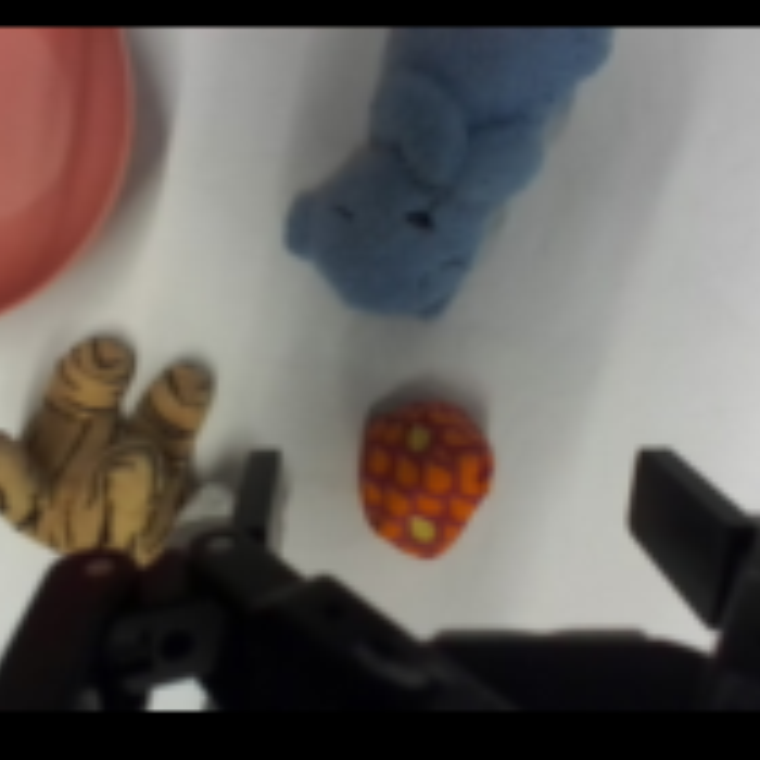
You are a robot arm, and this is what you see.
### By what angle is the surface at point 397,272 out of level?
31 degrees

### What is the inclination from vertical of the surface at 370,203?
51 degrees

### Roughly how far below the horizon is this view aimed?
75 degrees

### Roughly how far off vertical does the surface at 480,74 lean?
86 degrees

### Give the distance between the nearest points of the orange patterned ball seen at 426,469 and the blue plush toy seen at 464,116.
0.04 m

